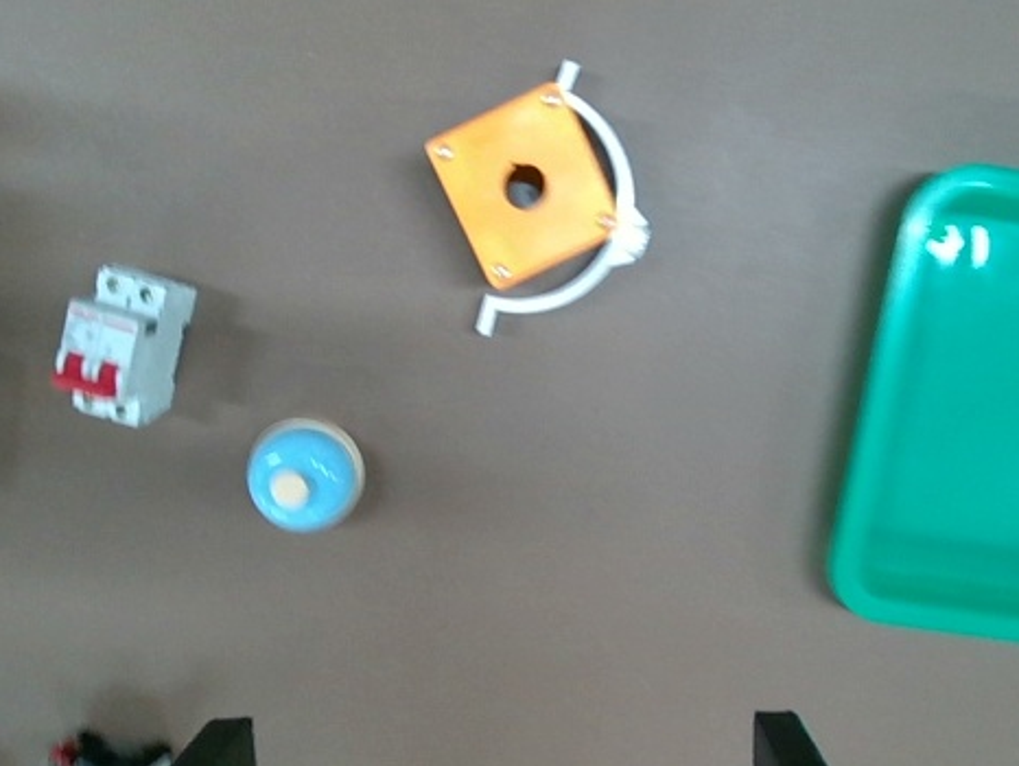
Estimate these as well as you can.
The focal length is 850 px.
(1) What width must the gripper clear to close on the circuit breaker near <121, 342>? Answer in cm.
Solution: 6.2
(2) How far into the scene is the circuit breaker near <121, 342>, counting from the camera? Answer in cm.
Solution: 42.4
